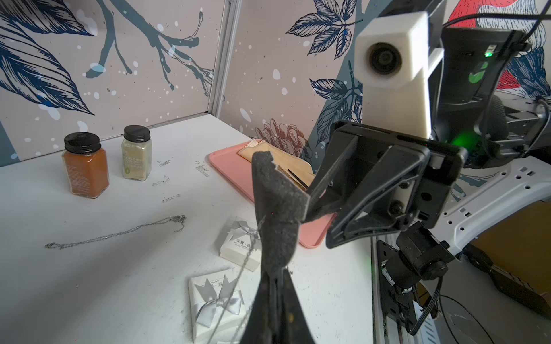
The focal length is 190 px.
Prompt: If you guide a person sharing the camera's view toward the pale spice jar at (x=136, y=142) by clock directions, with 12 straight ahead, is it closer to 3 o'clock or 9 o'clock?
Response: 9 o'clock

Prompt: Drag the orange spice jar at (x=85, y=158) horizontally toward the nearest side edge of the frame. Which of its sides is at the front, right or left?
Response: left

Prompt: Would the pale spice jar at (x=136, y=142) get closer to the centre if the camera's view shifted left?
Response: yes

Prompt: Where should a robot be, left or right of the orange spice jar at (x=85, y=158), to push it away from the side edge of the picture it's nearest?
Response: left

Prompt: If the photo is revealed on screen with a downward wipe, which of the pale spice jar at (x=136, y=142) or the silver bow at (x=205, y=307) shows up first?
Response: the pale spice jar

